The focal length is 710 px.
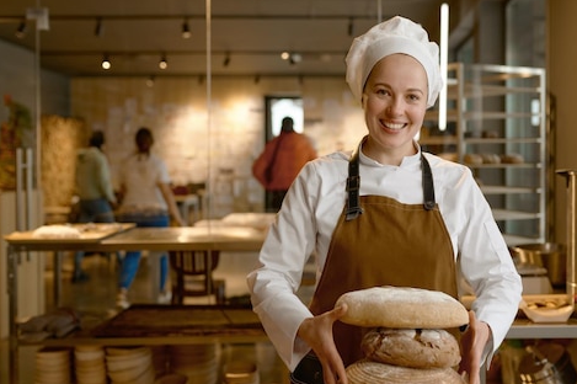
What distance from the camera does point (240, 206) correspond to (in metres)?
4.45

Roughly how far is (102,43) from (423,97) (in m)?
3.56

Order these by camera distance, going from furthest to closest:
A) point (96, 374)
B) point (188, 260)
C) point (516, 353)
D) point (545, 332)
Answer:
point (188, 260) > point (96, 374) > point (516, 353) > point (545, 332)

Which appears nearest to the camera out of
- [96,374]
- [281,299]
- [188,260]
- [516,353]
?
[281,299]

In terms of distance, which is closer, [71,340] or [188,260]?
[71,340]

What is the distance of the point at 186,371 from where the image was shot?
4037 millimetres

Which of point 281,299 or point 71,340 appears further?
point 71,340

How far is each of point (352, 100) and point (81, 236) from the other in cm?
191

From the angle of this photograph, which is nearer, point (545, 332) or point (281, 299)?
point (281, 299)

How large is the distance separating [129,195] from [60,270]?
0.76 metres

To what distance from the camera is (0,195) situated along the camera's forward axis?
547 centimetres

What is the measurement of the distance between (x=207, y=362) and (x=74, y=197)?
4.48 ft

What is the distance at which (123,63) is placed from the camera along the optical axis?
182 inches

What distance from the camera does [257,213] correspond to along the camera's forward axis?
4.49 meters

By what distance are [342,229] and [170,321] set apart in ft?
8.08

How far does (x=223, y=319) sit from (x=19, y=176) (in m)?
1.47

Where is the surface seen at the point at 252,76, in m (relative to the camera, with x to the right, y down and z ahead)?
(-0.23, -0.73, 4.51)

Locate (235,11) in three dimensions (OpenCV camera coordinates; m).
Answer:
(-0.34, -1.14, 4.53)

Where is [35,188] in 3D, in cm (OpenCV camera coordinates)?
(-176, -2, 494)

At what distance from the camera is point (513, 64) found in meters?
4.33

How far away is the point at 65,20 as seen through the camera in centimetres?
467

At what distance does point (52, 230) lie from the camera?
380cm

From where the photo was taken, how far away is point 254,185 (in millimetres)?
4515
